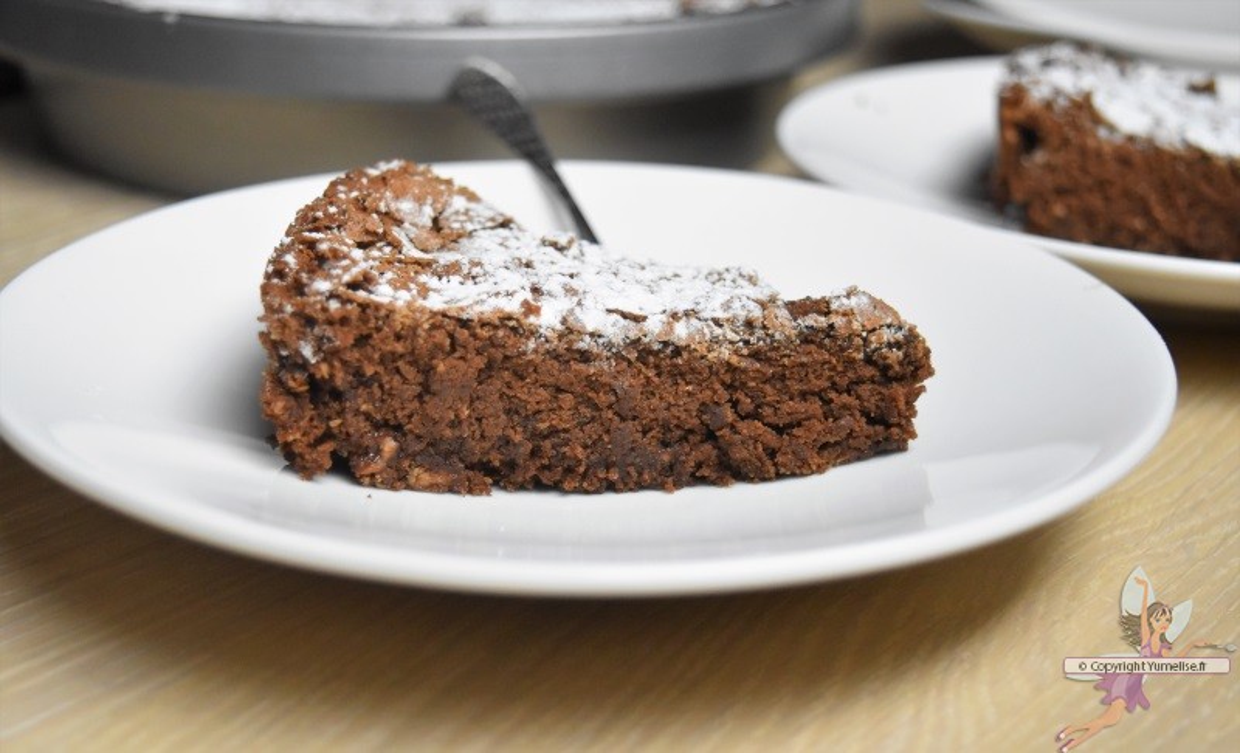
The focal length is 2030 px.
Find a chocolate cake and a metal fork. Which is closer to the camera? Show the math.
Chocolate cake: at (554, 357), depth ≈ 32.9 cm
Metal fork: at (512, 126), depth ≈ 43.8 cm
Comparison: 32.9 < 43.8
Closer to the camera: chocolate cake
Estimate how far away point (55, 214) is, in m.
0.469
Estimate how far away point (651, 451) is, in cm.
33.4
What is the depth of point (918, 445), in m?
0.341
